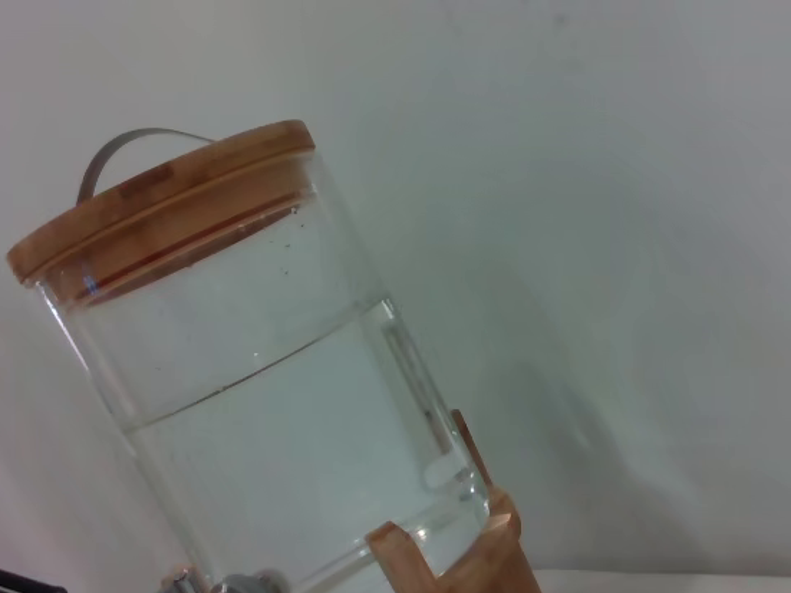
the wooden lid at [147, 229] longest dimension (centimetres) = 14.4
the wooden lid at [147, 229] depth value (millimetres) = 361
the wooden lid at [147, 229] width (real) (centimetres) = 4.2
